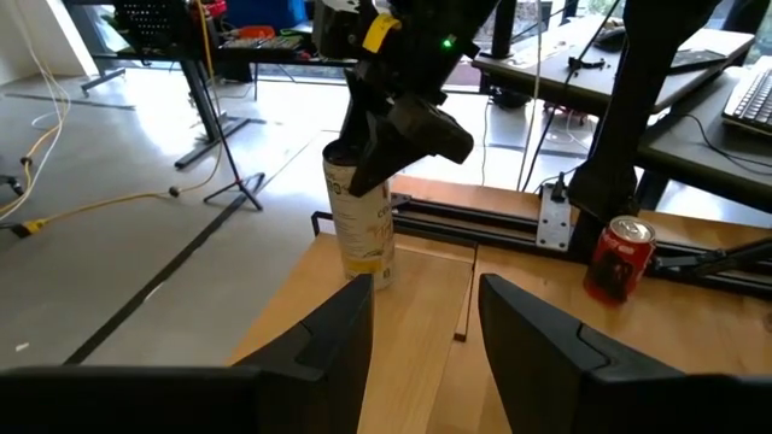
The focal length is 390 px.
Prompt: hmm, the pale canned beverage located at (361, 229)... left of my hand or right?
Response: Left.

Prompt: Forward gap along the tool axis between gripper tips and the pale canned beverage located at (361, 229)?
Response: 0.246 m.

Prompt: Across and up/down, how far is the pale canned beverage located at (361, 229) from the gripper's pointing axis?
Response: Left 0.038 m, down 0.077 m.

